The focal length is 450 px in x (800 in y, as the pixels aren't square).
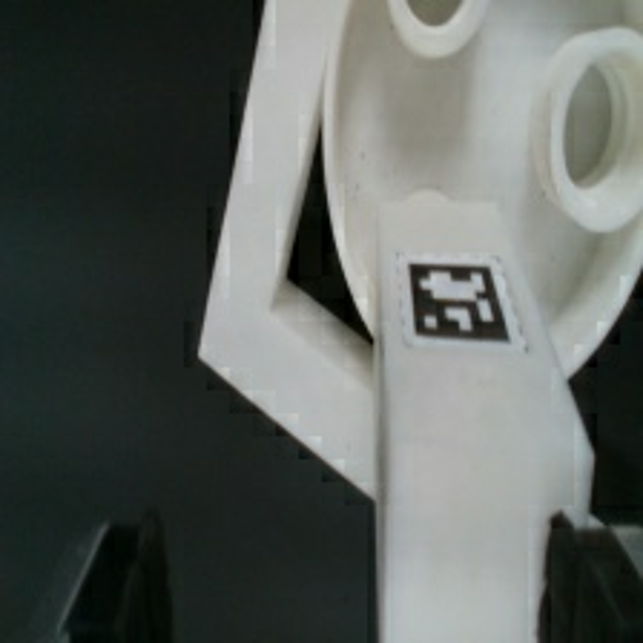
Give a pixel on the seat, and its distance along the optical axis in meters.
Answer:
(360, 144), 0.165 meters

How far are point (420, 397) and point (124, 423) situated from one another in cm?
15.0

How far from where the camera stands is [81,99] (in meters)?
0.179

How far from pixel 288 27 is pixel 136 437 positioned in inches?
4.81

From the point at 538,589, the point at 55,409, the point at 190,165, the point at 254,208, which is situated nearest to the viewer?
the point at 538,589

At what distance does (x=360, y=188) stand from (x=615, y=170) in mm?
84

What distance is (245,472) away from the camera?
7.67 inches

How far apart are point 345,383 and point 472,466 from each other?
69 mm

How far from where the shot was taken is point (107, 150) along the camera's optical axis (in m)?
0.181

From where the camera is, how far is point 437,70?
0.520 ft

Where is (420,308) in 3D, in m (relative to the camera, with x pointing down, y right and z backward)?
(-0.001, 0.023, -0.112)

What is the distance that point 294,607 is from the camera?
0.202 metres

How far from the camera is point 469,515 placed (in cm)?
8.8

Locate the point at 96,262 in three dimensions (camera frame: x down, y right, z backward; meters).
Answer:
(-0.012, -0.095, -0.188)

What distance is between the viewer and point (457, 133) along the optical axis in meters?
0.161

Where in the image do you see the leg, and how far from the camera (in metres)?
(460, 403), 0.093 metres

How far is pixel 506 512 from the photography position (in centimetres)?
8.7

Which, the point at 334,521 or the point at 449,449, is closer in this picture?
the point at 449,449

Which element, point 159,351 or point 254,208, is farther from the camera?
point 159,351
